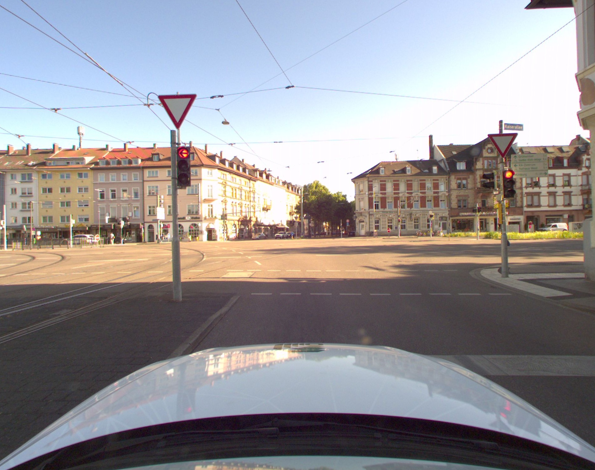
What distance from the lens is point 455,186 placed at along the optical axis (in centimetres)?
5732

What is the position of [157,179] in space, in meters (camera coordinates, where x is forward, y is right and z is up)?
(57.75, -26.91, 10.56)

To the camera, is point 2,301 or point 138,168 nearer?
point 2,301

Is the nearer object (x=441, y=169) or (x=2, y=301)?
(x=2, y=301)

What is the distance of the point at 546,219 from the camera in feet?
188

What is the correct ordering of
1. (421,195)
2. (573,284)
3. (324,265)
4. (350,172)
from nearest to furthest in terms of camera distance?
(573,284) → (324,265) → (350,172) → (421,195)

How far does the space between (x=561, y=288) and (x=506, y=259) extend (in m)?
7.25

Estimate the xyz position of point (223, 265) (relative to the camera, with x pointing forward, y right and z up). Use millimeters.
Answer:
(12389, -3004, -1228)

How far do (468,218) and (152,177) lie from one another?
6029 centimetres

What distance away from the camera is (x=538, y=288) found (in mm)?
7413

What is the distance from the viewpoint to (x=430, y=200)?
207 ft

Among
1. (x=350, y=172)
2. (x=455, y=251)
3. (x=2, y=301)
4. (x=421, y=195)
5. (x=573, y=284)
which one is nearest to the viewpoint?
(x=2, y=301)

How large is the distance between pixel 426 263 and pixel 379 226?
46.6m

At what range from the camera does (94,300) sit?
638cm

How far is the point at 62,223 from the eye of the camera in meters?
57.9

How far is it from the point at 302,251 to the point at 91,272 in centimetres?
1155

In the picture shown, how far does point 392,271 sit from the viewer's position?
10.4 meters

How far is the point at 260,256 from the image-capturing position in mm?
16193

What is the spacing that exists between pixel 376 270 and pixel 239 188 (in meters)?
60.8

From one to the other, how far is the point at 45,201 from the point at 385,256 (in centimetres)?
6829

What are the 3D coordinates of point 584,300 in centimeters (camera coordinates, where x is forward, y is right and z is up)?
(611, 566, -127)

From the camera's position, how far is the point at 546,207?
2254 inches

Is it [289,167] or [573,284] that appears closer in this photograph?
[573,284]
